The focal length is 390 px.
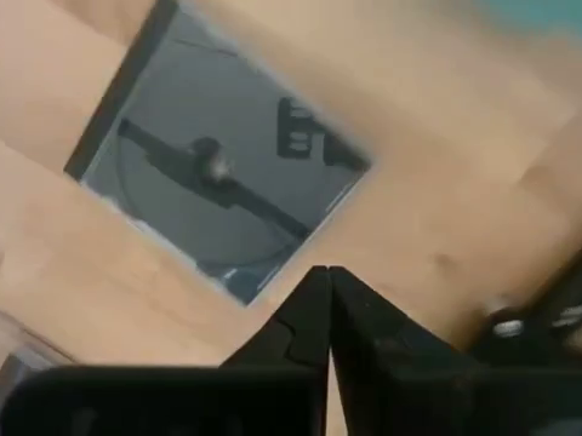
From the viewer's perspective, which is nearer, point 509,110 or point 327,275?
point 327,275

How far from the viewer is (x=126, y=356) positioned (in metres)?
0.287

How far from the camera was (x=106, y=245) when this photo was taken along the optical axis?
10.25 inches

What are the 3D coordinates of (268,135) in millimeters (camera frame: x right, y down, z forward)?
(-13, -47, 220)

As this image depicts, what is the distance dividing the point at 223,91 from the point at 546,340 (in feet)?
0.746

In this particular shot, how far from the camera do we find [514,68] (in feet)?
0.641

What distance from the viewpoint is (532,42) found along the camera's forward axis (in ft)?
0.626

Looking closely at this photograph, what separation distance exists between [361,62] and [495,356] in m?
0.180

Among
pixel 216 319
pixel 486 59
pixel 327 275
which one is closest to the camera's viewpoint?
pixel 327 275

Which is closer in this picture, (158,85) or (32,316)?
(158,85)

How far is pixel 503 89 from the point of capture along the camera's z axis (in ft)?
0.652

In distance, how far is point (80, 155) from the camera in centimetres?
24.1

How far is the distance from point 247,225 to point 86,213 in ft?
0.359

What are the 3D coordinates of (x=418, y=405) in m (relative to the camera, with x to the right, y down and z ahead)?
(0.017, 0.024, 0.050)

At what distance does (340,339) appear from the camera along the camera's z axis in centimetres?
9.1

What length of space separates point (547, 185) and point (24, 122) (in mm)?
309

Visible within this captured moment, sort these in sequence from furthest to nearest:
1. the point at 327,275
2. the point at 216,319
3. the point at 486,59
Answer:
1. the point at 216,319
2. the point at 486,59
3. the point at 327,275

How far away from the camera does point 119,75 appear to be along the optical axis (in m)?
0.222

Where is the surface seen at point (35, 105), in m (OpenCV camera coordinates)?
(-0.155, -0.068, 0.237)

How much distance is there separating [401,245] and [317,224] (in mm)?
52

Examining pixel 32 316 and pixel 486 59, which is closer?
pixel 486 59

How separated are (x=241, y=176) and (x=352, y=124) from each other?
0.069m

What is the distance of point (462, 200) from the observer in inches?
8.64
